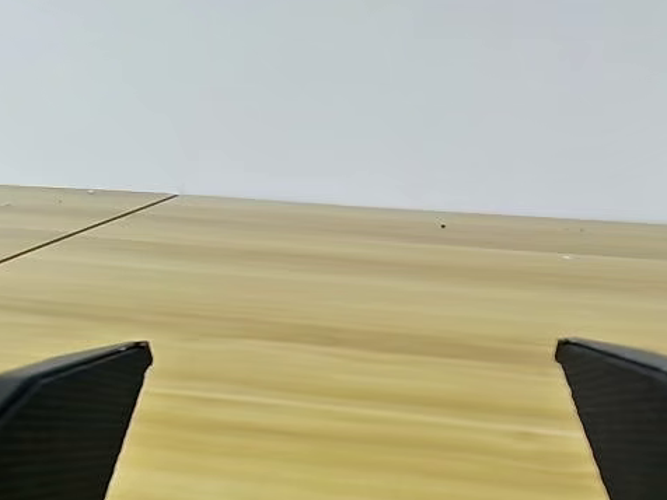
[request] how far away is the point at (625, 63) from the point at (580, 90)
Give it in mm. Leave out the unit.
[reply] 55
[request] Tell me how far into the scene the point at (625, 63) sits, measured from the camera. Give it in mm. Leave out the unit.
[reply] 541
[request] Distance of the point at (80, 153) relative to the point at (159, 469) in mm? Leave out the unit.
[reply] 634
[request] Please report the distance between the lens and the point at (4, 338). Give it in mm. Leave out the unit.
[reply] 282
